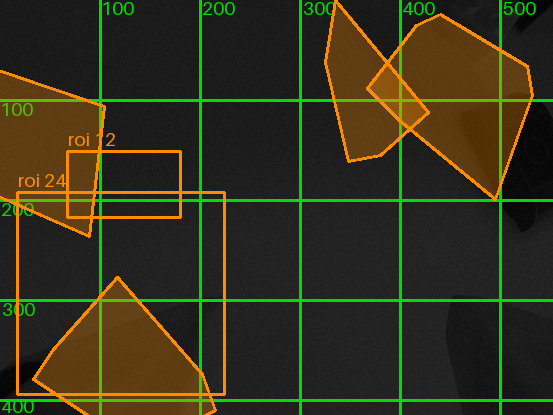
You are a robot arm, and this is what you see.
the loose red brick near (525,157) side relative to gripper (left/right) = right
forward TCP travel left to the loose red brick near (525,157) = 9.6 cm
